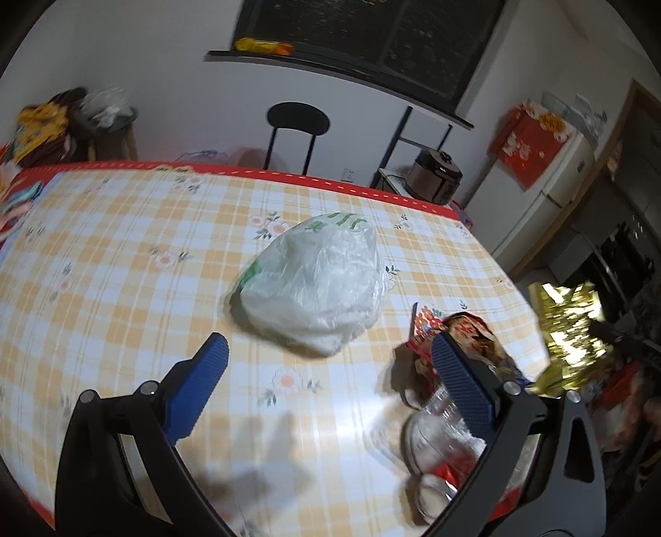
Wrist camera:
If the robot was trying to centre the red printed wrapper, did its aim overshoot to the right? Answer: no
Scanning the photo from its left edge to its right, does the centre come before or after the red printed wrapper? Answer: before
